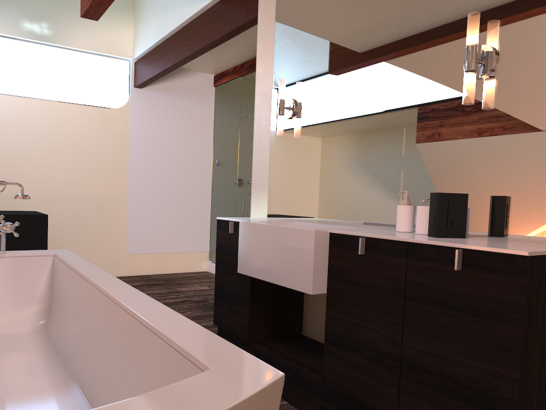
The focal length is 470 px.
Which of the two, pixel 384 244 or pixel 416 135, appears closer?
pixel 384 244

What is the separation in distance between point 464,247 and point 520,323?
0.86ft

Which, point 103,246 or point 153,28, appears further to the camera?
point 103,246

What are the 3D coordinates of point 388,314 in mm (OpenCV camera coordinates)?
(415, 323, 1691)

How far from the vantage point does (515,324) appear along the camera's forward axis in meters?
1.31

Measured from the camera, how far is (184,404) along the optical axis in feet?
2.35

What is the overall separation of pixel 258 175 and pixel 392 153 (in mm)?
1175

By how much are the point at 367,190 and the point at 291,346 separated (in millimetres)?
899

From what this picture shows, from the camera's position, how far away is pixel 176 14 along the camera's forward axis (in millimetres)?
4405

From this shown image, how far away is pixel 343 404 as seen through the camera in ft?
6.39

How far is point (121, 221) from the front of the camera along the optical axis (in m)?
5.49

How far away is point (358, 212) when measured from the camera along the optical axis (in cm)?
233

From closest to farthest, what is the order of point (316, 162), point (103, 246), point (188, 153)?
point (316, 162)
point (103, 246)
point (188, 153)

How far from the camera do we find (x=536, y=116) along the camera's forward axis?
1.62 metres

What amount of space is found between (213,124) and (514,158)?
4.78 meters

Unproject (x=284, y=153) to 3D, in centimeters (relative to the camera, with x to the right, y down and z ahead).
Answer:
(7, -43, 286)

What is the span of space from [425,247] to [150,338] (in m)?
0.92

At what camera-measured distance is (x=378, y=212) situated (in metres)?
2.22

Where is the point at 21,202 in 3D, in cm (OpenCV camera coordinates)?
(-261, -22, 490)

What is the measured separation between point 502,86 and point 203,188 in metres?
4.63

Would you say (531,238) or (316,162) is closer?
(531,238)

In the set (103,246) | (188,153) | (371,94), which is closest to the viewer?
(371,94)

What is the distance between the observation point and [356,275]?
1.82 meters
